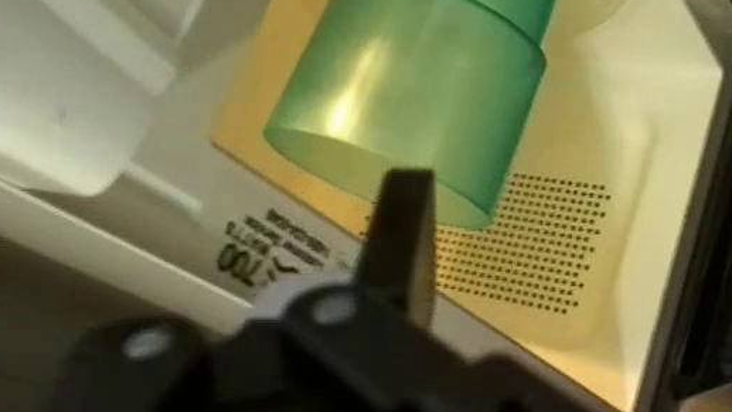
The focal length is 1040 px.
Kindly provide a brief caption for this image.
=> Robot gripper near a translucent green cup
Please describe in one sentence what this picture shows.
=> A translucent green cup lies tilted inside a lit, light-coloured compartment with a panel of small perforations, while dark, blurred gripper parts appear in the foreground.
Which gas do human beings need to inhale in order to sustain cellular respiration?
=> Oxygen
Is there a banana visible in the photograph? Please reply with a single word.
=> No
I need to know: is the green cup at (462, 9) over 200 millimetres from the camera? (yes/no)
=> yes
